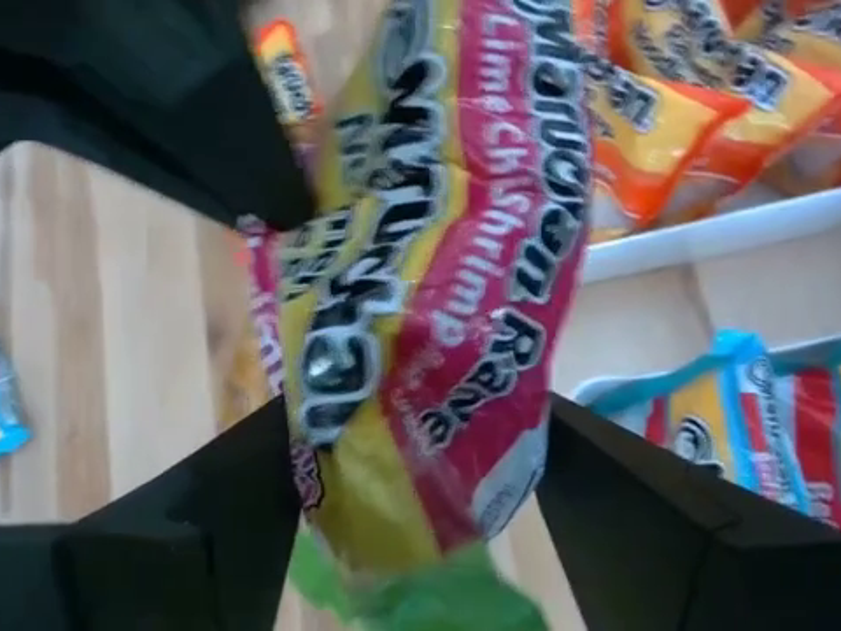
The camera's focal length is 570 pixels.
lateral move to align with the blue beef-flavour Maruchan noodle packet @ x=699, y=409:
right by 110 millimeters
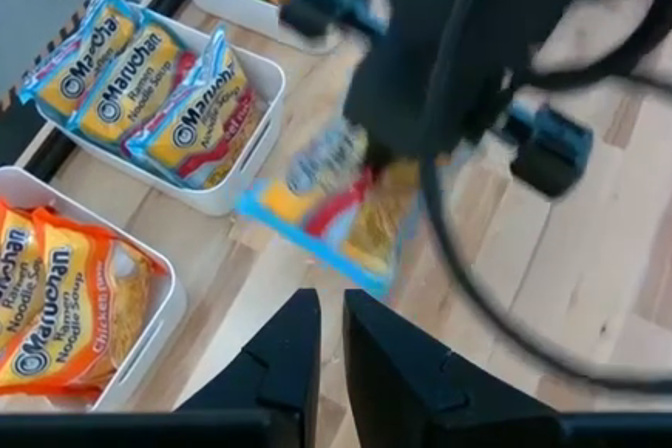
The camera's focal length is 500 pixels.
lateral move to align with the blue beef-flavour Maruchan noodle packet @ x=59, y=81:
left by 202 millimeters
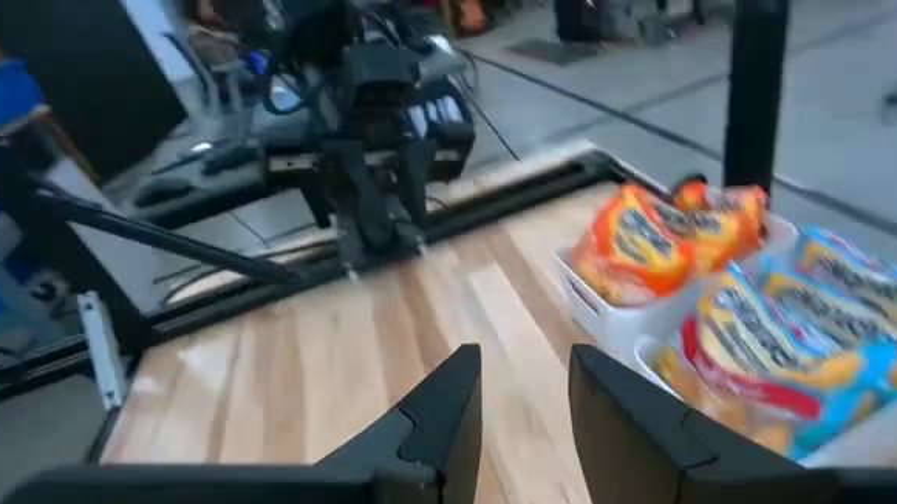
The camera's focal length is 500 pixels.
lateral move to align with the blue beef-flavour Maruchan noodle packet @ x=815, y=306:
right by 239 millimeters
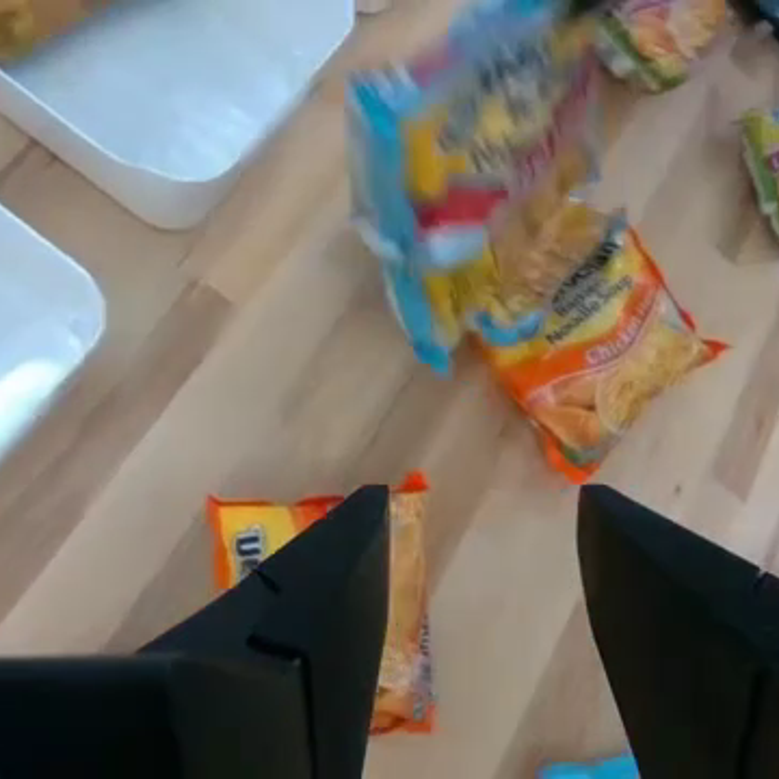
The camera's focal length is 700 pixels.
lateral move to align with the orange packet @ x=256, y=526:
left by 87 millimeters
